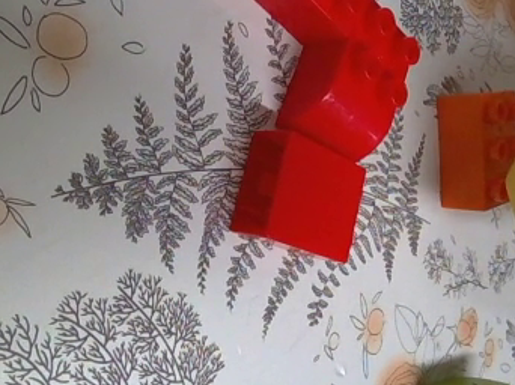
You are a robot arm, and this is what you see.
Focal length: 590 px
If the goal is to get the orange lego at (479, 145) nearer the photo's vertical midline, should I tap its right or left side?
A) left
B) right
B
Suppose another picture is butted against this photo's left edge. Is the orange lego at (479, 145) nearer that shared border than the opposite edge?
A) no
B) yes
A
